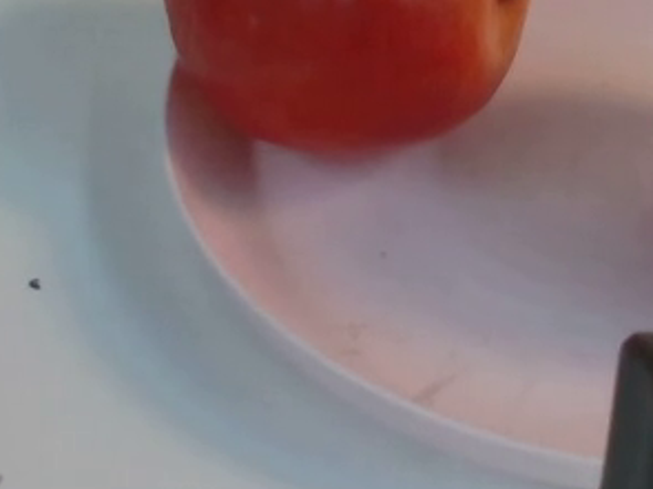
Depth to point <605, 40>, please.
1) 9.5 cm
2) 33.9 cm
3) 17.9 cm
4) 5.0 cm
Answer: 2) 33.9 cm
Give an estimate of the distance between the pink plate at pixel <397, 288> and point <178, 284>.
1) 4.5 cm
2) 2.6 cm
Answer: 1) 4.5 cm
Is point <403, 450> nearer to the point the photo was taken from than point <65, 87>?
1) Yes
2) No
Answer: 1) Yes
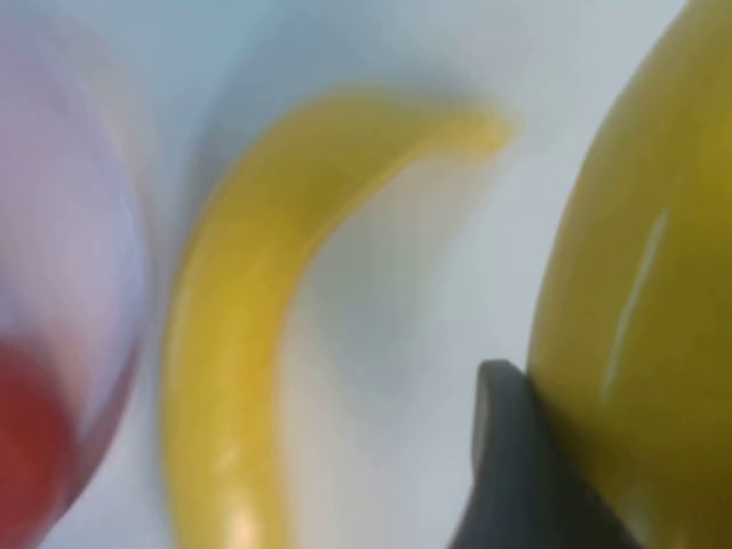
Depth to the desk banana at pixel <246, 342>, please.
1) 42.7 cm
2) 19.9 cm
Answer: 2) 19.9 cm
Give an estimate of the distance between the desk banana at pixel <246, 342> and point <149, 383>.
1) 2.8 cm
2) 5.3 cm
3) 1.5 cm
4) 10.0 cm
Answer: 2) 5.3 cm
